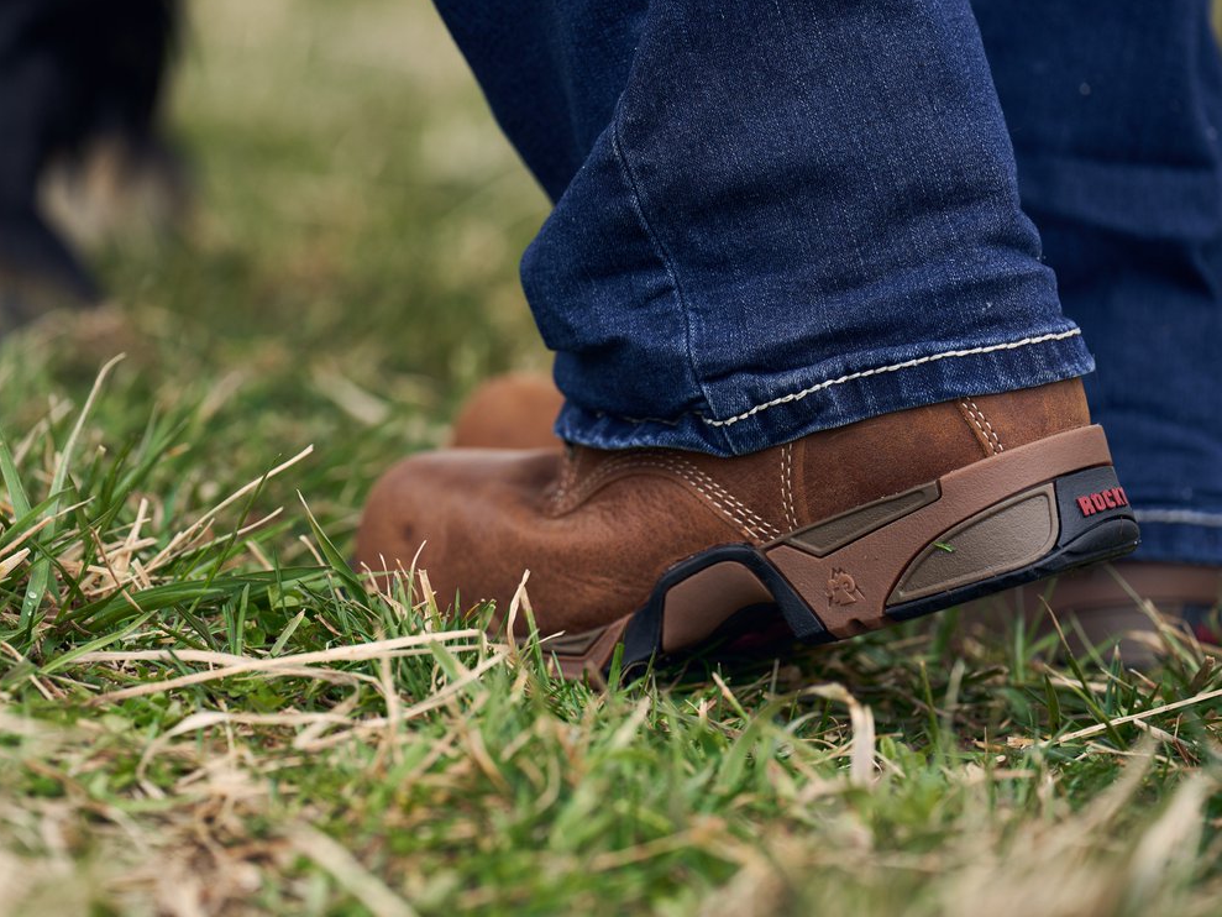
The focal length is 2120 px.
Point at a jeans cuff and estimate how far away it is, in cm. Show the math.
Position in the image: (846, 394)
Edge pixels: (557, 434), (1087, 350)
Apparent span = sqrt((1087 - 557)^2 + (434 - 350)^2) = 537 px
Actual span: about 19.8 cm
Distance = focal length * actual span / apparent span = 2120 * 19.8 / 537 = 78.2 cm
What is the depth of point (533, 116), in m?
0.895
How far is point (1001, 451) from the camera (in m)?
0.774
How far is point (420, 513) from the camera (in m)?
0.913
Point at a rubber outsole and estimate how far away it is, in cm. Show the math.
Position in the image: (882, 546)
Edge pixels: (557, 666), (1118, 488)
Apparent span = sqrt((1118 - 557)^2 + (666 - 488)^2) = 589 px
Actual span: about 21.6 cm
Distance = focal length * actual span / apparent span = 2120 * 21.6 / 589 = 77.7 cm
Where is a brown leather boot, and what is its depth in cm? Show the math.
Position in the image: (761, 529)
Edge pixels: (357, 559), (1123, 493)
Apparent span = sqrt((1123 - 357)^2 + (559 - 493)^2) = 769 px
Actual span: about 29.3 cm
Distance = focal length * actual span / apparent span = 2120 * 29.3 / 769 = 80.8 cm
